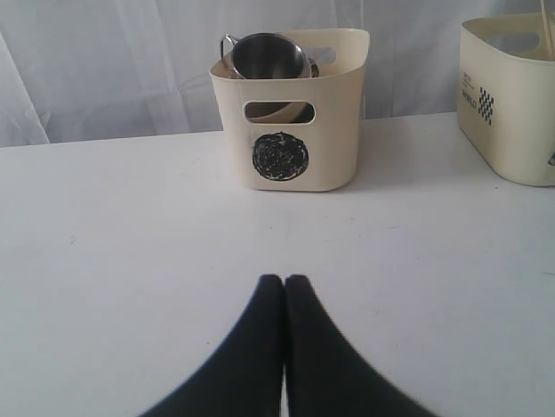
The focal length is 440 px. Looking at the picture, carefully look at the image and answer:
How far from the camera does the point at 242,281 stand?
40.4 centimetres

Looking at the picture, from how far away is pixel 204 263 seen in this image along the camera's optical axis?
43.2 centimetres

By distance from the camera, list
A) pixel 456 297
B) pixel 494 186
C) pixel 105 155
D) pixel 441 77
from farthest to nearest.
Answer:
pixel 441 77, pixel 105 155, pixel 494 186, pixel 456 297

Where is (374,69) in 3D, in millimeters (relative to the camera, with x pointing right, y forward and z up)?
(163, 735, 236)

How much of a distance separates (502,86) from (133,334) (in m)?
0.442

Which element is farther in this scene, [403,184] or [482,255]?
[403,184]

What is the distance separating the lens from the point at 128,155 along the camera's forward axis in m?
0.673

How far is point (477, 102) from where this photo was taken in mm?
556

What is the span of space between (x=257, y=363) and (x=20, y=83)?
2.785 feet

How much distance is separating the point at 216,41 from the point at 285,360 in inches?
27.53

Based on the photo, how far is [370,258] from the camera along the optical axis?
0.415 metres

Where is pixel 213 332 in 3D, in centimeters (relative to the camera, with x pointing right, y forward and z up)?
(-5.1, 35.5, -9.9)

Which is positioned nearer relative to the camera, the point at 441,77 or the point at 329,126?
the point at 329,126

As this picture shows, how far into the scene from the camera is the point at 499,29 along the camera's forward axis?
0.590 m

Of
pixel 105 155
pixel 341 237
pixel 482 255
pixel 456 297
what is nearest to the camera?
pixel 456 297

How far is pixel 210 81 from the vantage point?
75.1 cm

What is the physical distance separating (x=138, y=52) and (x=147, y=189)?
0.287 meters

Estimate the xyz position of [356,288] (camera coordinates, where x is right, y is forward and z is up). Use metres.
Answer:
(0.068, 0.383, -0.069)

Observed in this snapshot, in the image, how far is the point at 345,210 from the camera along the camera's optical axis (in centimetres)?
48.8

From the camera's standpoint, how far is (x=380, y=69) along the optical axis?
28.92 inches

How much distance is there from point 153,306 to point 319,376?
13.35 inches

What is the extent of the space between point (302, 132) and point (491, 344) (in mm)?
267
